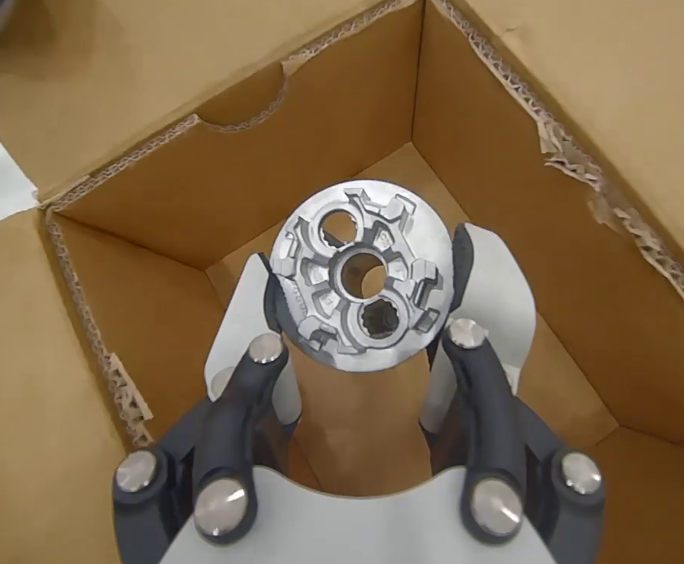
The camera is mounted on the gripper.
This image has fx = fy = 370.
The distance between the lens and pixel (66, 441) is 16 centimeters.
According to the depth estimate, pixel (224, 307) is 33 centimeters from the camera.
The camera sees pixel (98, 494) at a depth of 16 centimeters.
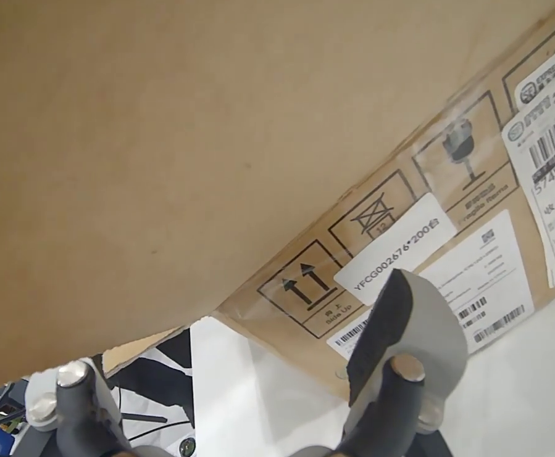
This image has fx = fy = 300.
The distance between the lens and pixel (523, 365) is 17 centimeters.
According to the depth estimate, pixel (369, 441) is 6 centimeters from the camera.
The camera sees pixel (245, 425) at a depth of 27 centimeters.
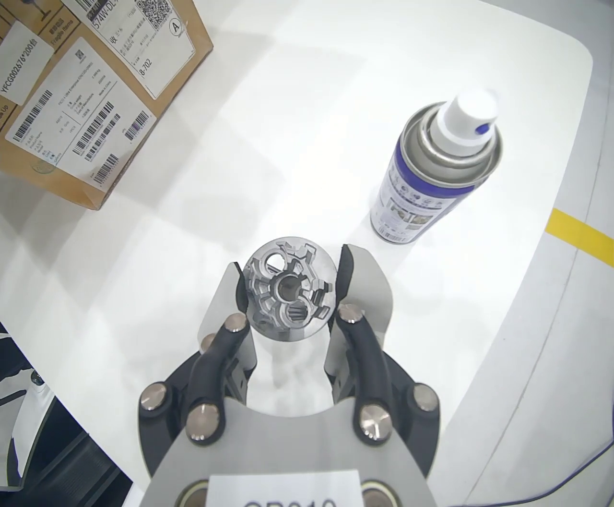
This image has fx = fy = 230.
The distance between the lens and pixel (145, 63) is 21 centimeters.
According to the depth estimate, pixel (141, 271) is 22 centimeters from the camera.
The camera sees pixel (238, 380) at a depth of 8 centimeters.
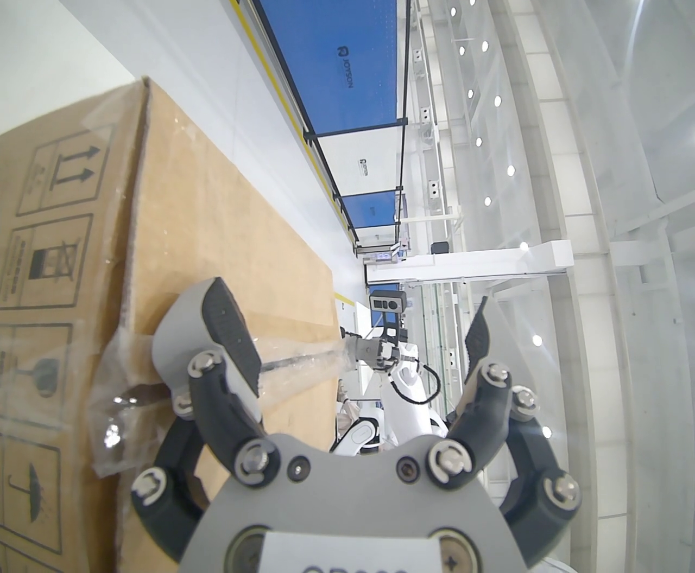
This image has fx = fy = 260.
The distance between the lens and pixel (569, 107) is 420 centimeters.
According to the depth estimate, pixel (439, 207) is 653 centimeters from the camera.
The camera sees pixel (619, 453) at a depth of 373 centimeters.
